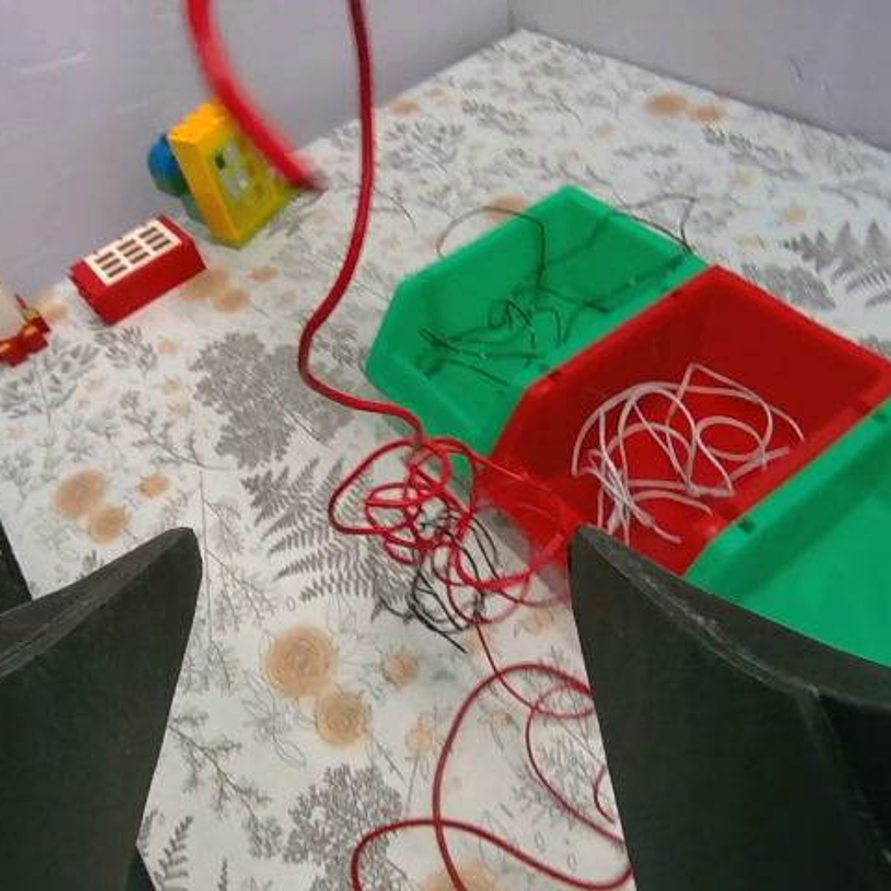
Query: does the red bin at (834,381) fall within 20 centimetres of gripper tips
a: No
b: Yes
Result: a
